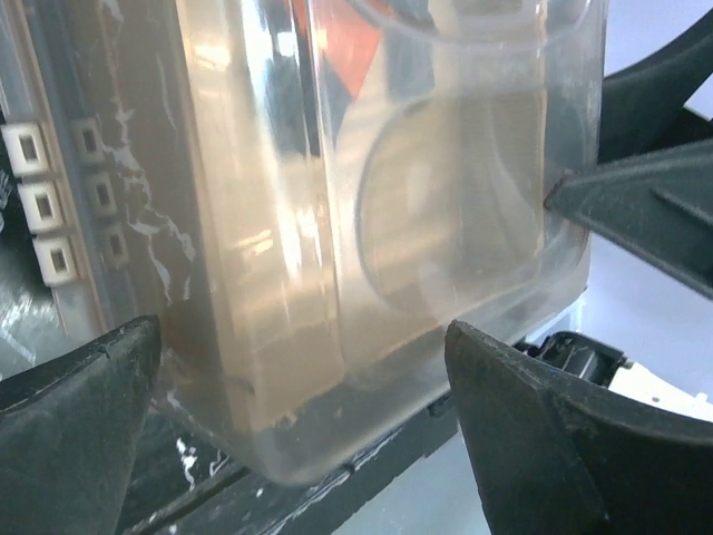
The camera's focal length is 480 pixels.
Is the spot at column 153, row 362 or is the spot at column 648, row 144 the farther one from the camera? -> the spot at column 648, row 144
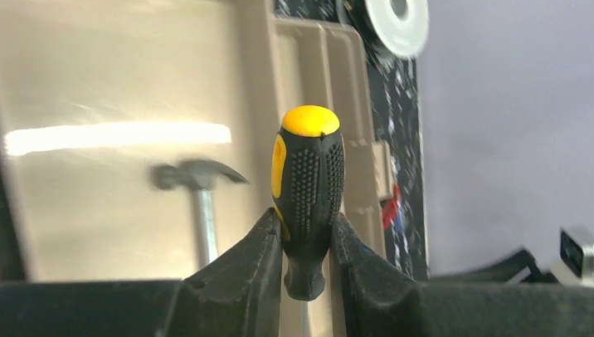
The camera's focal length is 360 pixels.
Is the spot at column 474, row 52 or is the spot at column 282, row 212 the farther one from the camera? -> the spot at column 474, row 52
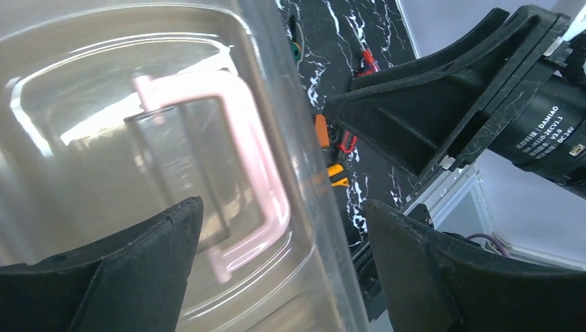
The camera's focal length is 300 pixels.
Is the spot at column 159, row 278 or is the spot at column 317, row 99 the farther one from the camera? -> the spot at column 317, row 99
